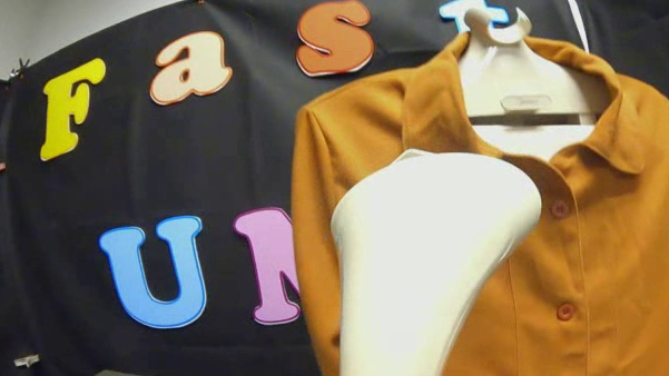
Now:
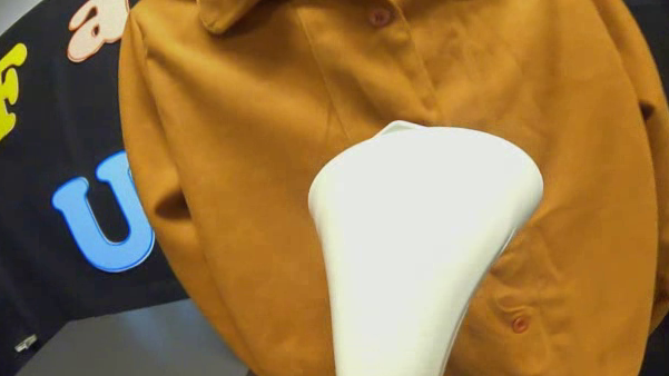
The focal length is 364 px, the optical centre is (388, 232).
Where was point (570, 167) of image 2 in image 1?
[652, 330]
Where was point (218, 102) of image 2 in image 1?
hidden
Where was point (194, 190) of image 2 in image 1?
hidden
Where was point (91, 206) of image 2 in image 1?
[143, 258]
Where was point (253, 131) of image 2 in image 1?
hidden
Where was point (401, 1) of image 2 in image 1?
[578, 196]
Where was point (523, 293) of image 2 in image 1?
out of view
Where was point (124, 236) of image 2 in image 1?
[172, 296]
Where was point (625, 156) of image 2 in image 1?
out of view
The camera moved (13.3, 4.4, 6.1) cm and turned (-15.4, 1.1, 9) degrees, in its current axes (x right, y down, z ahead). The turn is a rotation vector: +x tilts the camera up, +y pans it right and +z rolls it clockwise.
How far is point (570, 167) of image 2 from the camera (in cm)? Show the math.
In image 1: (652, 330)
Lens distortion: too large to triangulate
Depth ≈ 24.0 cm
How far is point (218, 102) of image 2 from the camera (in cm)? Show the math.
In image 1: hidden, so can't triangulate
Depth ≈ 22.4 cm
